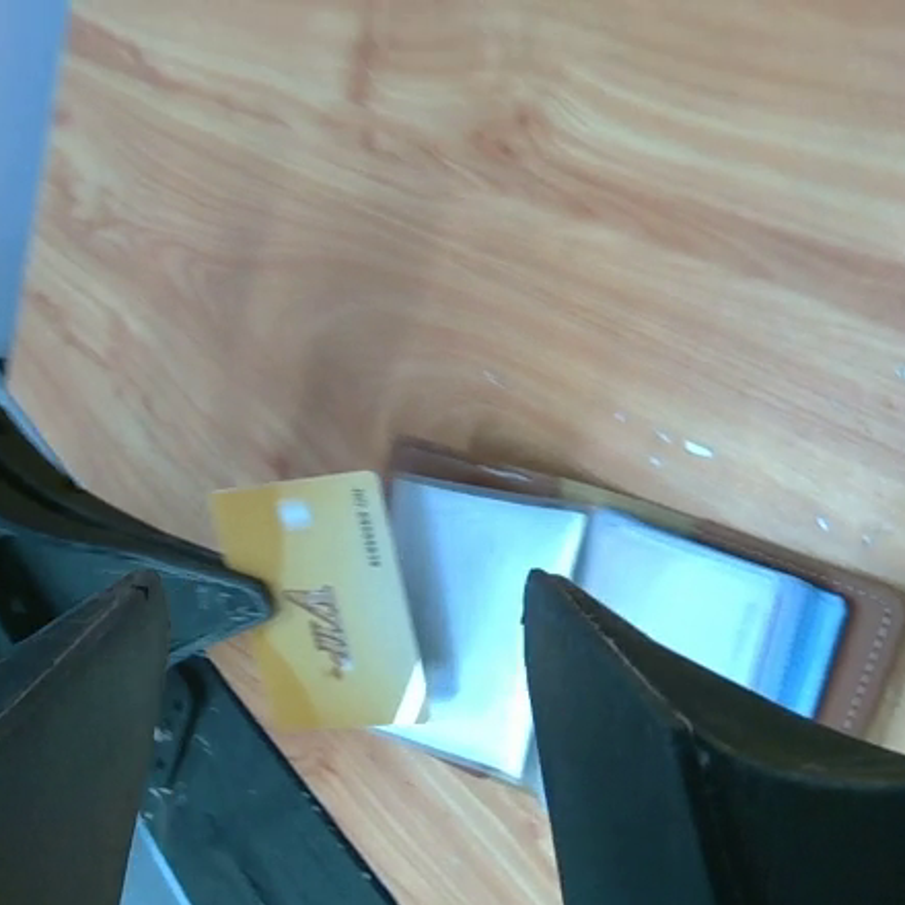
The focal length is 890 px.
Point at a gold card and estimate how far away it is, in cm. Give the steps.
Location: (305, 535)
Endpoints: (293, 481), (347, 727)
Apparent span = sqrt((347 - 293)^2 + (727 - 481)^2) = 252 px
Actual span: about 8.1 cm
Distance = focal length * actual span / apparent span = 890 * 8.1 / 252 = 28.6 cm
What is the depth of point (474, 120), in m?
0.304
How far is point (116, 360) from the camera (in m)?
0.524
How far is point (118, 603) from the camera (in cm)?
12.4
